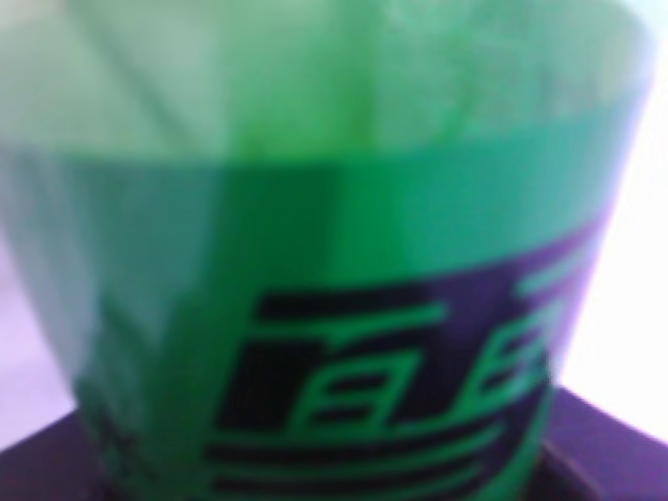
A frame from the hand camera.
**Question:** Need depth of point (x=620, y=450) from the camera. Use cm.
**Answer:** 6.3 cm

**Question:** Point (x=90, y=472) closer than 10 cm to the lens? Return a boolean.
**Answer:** True

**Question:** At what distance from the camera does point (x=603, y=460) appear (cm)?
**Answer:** 6.1 cm

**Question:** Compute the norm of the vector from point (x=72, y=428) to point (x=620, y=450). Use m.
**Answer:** 0.072 m

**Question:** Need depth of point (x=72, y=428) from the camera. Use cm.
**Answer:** 7.1 cm

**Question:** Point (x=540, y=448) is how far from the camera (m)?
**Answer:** 0.064 m

